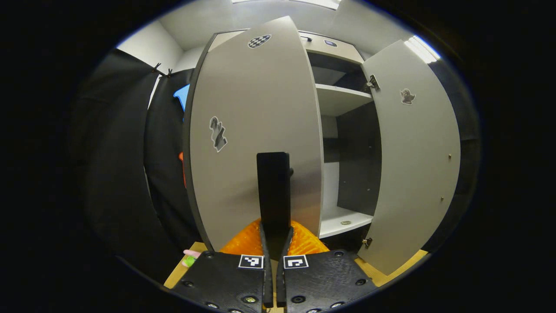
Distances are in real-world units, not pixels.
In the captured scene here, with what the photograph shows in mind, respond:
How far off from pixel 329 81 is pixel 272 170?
0.537 meters

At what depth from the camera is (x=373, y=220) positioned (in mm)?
296

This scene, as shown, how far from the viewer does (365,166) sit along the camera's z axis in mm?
377

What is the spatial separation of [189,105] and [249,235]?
0.230 metres

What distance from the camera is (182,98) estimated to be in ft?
1.910

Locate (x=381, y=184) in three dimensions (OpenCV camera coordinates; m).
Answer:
(0.286, 0.080, 0.294)

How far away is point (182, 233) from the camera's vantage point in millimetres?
595

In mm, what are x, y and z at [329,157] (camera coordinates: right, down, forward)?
(213, -8, 525)

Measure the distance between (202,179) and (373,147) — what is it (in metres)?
0.428

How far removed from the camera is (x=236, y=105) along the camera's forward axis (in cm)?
18.0

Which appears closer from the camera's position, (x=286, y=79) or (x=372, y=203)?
(x=286, y=79)

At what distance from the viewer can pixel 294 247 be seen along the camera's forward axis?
0.280ft

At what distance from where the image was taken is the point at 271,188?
11.9cm

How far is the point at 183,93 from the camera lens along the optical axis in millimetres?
583

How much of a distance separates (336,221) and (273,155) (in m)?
0.368

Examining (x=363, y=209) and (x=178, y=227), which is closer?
(x=363, y=209)

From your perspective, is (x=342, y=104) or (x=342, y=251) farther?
(x=342, y=104)

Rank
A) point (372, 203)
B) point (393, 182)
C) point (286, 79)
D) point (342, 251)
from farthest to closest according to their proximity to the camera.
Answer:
point (372, 203)
point (393, 182)
point (286, 79)
point (342, 251)

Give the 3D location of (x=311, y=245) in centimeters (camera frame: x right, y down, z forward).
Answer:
(2.7, 7.6, 8.5)

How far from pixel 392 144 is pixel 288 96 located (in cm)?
28.7

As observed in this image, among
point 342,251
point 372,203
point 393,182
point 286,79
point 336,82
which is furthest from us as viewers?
point 336,82

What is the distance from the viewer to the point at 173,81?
592 mm

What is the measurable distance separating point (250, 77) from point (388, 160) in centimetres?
36.5
